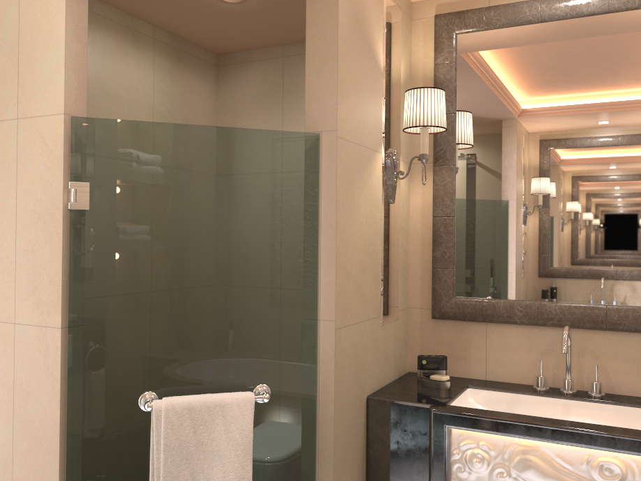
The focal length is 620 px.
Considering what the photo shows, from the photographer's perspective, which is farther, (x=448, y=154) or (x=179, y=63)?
(x=179, y=63)

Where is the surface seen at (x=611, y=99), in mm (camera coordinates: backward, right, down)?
(-2360, 1117, -540)

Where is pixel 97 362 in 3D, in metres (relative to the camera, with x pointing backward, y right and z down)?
(-4.77, -1.72, 0.94)

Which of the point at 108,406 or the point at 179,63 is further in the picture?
the point at 108,406

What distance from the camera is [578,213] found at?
241 centimetres

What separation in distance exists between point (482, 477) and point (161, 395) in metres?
3.28

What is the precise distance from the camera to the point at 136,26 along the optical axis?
117 inches

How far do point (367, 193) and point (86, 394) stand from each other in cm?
336

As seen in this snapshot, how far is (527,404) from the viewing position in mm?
2382

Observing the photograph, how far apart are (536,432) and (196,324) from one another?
11.5 feet

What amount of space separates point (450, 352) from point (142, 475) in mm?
2985

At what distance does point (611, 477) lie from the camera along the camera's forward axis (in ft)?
6.26

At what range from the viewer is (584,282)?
240 centimetres

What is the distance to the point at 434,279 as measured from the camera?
2.65 metres

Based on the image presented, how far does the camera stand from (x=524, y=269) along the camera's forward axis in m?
2.50

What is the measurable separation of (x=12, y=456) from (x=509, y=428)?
5.15 feet

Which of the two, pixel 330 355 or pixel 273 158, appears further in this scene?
pixel 273 158

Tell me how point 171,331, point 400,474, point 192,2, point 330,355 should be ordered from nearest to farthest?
point 330,355 → point 400,474 → point 192,2 → point 171,331

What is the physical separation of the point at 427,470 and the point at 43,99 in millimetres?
1764

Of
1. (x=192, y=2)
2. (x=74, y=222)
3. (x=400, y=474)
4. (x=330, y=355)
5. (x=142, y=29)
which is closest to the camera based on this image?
(x=330, y=355)

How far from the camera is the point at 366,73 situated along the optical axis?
2269 mm

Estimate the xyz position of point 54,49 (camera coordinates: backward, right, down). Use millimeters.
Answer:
(-1843, -794, -570)

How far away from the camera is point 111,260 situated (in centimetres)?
500
